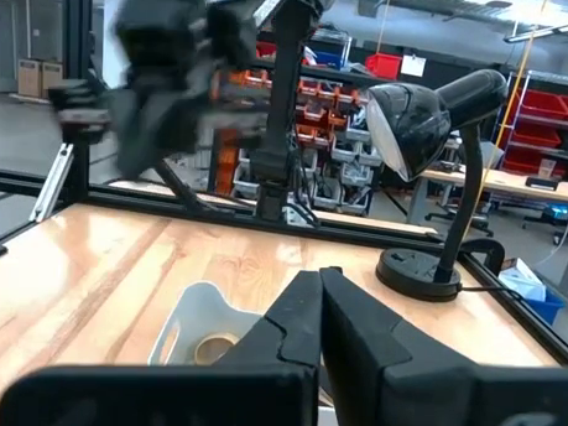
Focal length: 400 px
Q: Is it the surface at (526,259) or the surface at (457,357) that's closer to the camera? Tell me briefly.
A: the surface at (457,357)
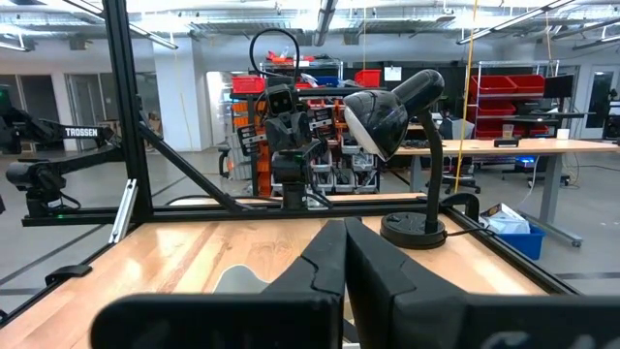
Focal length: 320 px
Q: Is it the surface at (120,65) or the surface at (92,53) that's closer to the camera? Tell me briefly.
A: the surface at (120,65)
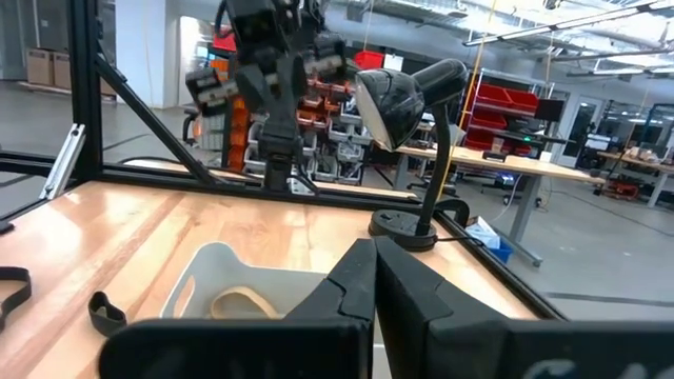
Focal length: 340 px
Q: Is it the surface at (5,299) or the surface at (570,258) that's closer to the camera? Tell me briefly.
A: the surface at (5,299)
